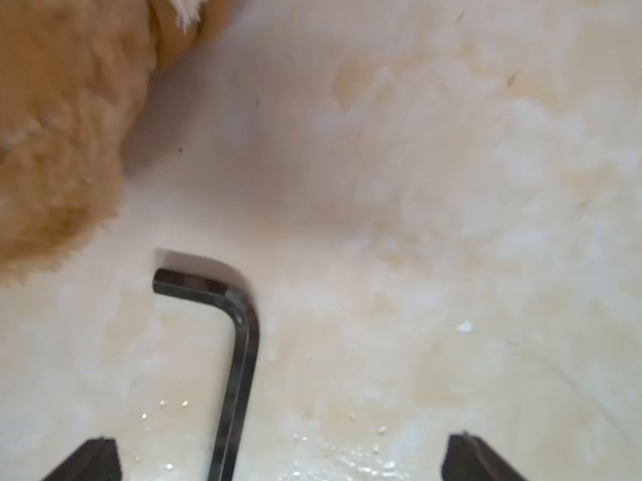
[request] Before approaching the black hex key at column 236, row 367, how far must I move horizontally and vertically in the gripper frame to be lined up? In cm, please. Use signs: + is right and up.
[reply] (-1.7, -3.6)
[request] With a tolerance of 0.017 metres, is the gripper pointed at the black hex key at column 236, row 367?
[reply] Nope
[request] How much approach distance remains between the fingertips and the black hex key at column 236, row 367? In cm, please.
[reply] 6.4
